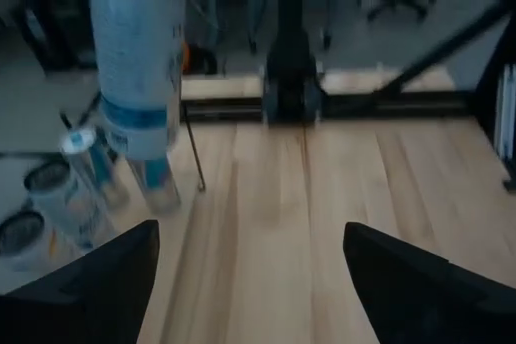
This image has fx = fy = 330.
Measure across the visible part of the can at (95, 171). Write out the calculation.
Actual span ≈ 13.7 cm
Edge pixels: (73, 130), (115, 208)
Span in pixels = √((115 - 73)² + (208 - 130)²) = 89 px
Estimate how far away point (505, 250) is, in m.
0.46
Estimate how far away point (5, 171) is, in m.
2.07
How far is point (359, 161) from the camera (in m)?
0.60
